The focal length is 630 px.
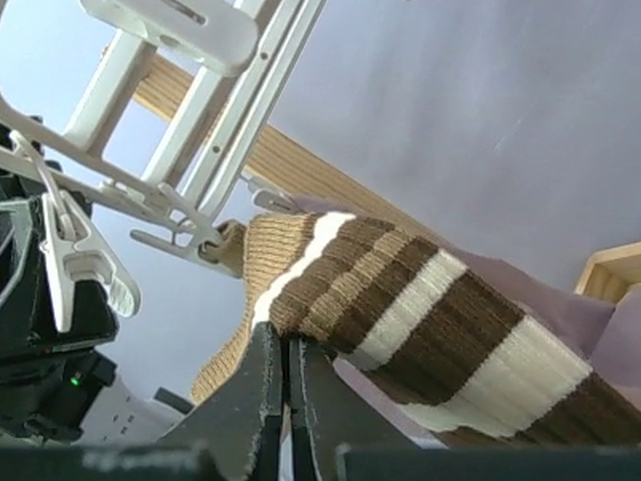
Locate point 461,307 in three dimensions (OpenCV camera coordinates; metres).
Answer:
(0.028, 0.013, 0.125)

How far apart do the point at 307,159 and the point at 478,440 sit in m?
0.485

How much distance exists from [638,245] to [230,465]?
659 millimetres

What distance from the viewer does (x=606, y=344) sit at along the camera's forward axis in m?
0.602

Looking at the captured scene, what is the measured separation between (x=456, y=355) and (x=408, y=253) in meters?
0.023

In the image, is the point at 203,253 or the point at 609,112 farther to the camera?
the point at 609,112

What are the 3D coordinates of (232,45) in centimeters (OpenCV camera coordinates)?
(-2.2, -4.8, 15.5)

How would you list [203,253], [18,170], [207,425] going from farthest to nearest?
[203,253]
[18,170]
[207,425]

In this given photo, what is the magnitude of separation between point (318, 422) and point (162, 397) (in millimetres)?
642

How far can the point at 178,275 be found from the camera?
0.731m

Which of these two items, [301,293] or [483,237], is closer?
[301,293]

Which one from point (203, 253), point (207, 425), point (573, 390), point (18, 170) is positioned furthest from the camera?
point (203, 253)

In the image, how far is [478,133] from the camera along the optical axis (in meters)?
0.651

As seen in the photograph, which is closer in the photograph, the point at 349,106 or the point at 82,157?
the point at 82,157

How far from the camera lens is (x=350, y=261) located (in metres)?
0.134

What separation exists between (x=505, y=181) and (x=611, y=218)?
11.9cm

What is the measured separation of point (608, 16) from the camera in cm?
60.9

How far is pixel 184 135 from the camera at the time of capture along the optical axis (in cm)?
31.2

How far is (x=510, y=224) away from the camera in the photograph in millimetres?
681

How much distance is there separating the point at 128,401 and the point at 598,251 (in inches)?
19.96

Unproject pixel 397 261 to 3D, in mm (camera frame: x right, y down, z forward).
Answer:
(16, 4, 131)

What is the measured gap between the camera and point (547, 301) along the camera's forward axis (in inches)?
23.21

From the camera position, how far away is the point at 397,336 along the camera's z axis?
12.4cm
